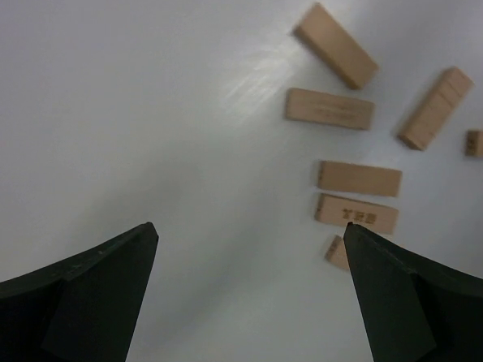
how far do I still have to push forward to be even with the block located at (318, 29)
roughly 185 millimetres
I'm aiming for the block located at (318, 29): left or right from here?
right
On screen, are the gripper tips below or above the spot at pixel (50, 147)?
below
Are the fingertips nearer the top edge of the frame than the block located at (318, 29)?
no
